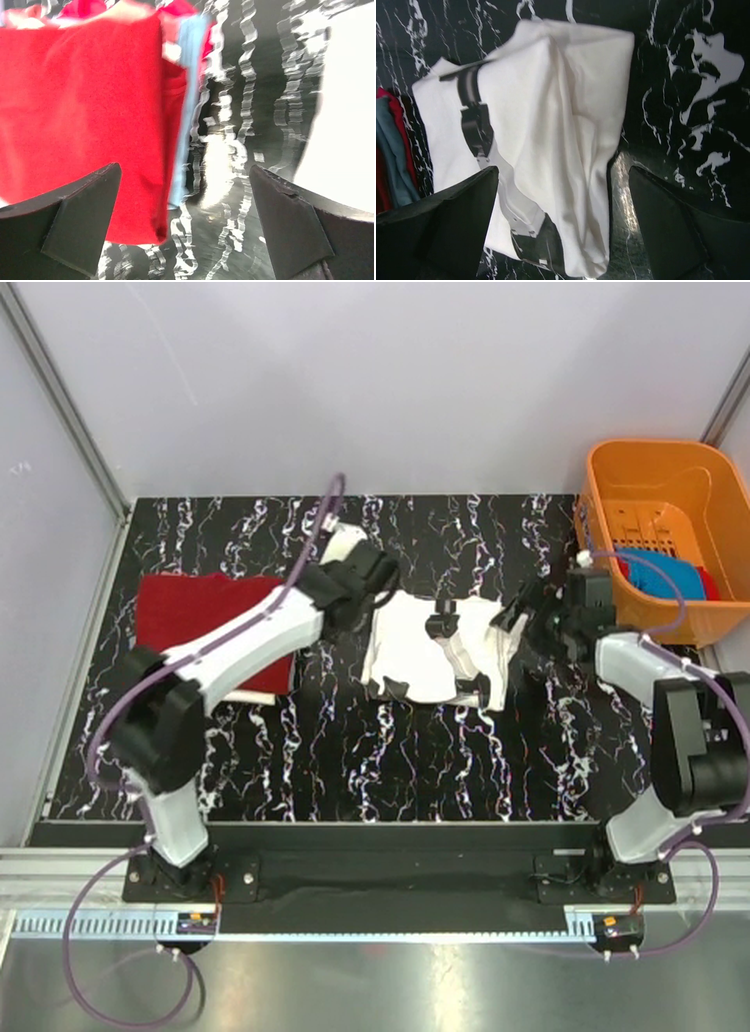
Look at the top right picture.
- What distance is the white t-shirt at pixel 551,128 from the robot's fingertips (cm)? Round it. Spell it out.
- five centimetres
